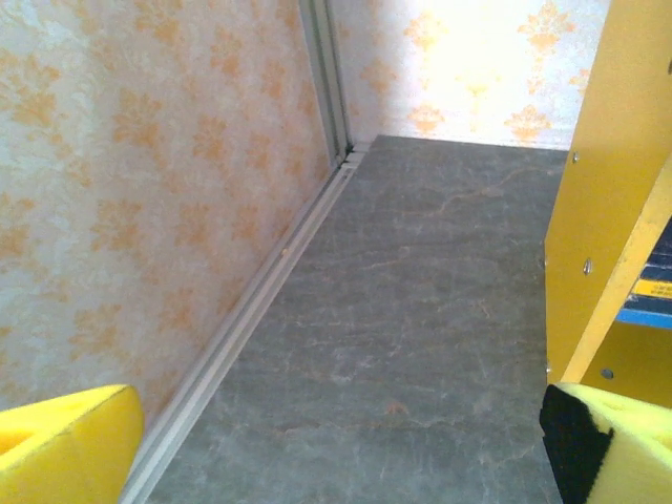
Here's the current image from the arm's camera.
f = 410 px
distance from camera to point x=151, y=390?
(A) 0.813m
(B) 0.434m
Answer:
B
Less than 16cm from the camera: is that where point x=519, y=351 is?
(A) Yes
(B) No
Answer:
B
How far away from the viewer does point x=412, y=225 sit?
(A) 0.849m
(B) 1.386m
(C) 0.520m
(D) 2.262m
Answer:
C
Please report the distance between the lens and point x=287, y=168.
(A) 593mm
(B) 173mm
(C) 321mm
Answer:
A
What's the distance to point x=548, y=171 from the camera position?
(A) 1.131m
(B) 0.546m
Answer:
B
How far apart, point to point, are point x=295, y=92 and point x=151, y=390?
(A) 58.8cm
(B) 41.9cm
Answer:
B
